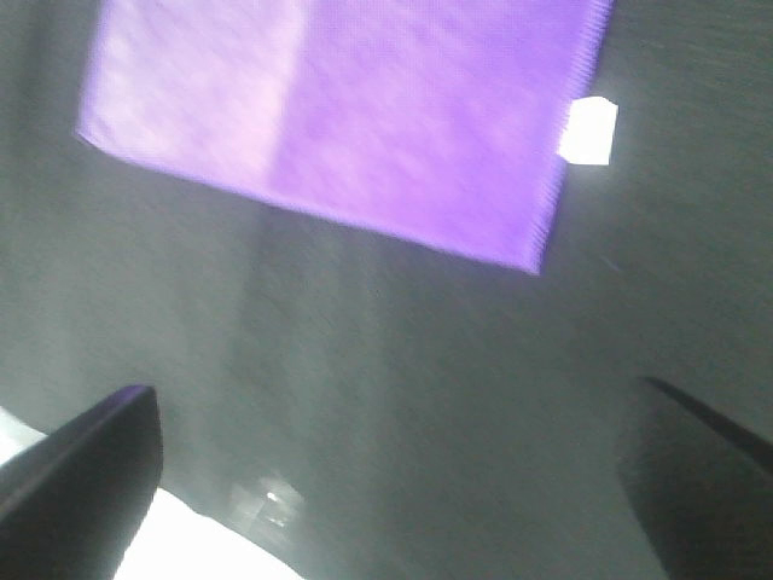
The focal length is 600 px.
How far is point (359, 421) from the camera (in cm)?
31.4
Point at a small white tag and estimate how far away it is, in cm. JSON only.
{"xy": [586, 139], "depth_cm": 25.3}
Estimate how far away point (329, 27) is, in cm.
31.2
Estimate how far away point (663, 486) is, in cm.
10.4
